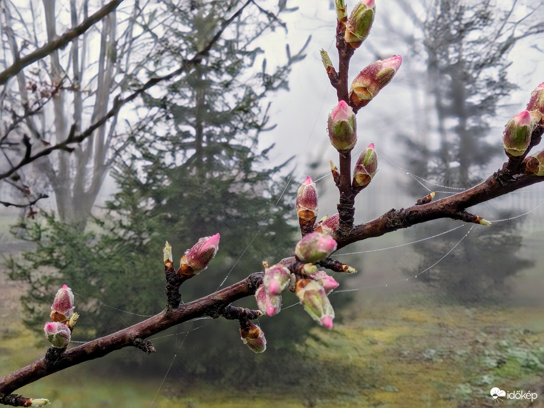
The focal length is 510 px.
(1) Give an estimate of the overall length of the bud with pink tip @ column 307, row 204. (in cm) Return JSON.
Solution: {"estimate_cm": 1.3}
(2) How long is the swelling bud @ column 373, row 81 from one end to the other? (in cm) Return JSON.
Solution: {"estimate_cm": 1.5}
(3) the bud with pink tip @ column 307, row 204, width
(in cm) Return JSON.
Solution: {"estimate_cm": 0.5}
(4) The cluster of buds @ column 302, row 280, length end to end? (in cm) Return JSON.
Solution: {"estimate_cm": 2.4}
